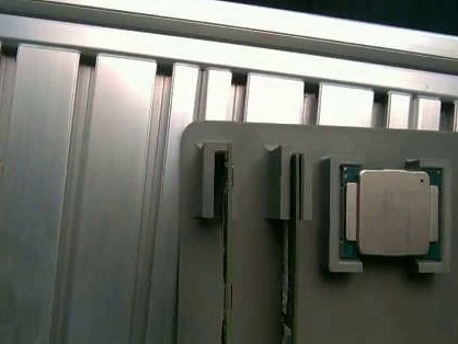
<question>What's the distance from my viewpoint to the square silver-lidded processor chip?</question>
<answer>0.214m</answer>
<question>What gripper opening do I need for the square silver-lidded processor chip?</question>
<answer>0.037m</answer>
